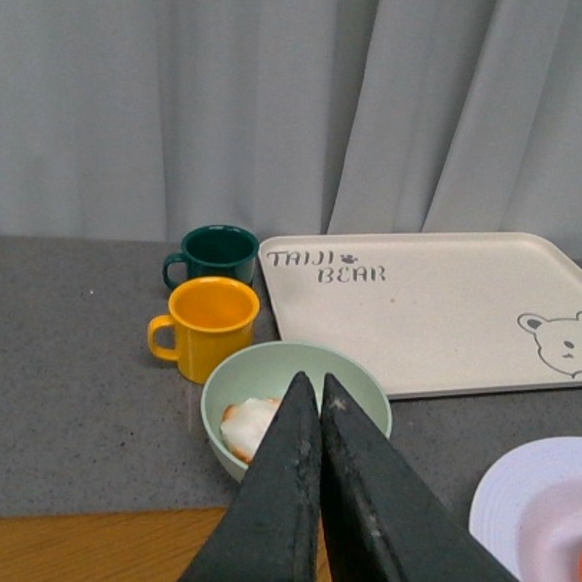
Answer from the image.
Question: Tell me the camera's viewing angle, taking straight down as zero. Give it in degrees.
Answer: 57

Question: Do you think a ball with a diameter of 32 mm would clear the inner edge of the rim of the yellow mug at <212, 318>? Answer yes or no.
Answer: Yes

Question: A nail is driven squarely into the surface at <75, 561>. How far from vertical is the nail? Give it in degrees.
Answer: 3

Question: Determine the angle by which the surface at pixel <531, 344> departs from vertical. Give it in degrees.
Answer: 88

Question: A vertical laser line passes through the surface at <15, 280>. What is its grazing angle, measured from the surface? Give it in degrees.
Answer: 90

